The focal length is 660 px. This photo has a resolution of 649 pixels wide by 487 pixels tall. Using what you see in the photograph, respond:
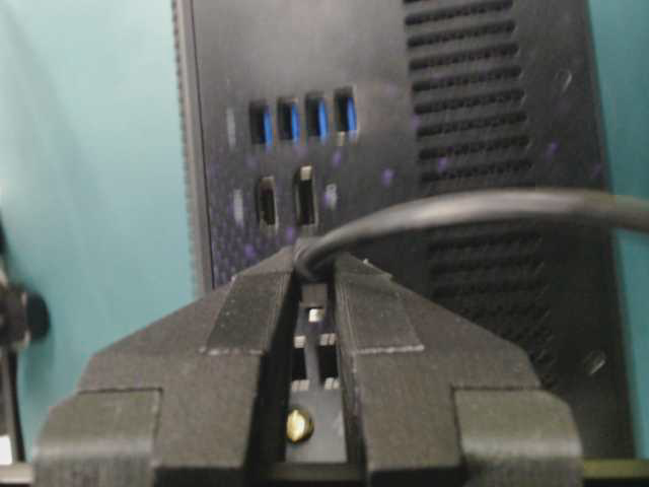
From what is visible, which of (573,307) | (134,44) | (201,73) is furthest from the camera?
(134,44)

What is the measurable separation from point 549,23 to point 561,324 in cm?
8.7

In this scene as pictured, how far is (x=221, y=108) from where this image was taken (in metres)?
0.208

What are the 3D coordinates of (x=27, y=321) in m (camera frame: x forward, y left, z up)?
(0.422, 0.187, -0.043)

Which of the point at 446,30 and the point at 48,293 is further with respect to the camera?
the point at 48,293

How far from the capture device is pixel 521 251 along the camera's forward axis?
0.612ft

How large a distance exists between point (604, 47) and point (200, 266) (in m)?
0.286

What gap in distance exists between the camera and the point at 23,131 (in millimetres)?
440

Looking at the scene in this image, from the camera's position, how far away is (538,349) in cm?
18.4

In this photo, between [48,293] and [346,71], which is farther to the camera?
[48,293]

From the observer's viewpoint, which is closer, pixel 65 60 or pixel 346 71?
pixel 346 71

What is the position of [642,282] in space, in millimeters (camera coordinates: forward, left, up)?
(365, -178, -16)

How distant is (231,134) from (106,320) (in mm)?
254

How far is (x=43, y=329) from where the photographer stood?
427mm

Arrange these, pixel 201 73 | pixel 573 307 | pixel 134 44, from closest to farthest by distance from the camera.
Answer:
1. pixel 573 307
2. pixel 201 73
3. pixel 134 44

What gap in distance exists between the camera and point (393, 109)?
0.196 metres

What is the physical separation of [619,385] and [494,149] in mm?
74

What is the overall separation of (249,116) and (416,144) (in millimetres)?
53

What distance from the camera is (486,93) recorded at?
0.192 metres

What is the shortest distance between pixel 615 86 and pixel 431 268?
24.5 centimetres

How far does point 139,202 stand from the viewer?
0.418 metres

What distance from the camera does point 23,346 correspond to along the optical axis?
16.62 inches

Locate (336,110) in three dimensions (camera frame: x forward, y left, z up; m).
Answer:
(0.201, -0.005, 0.044)
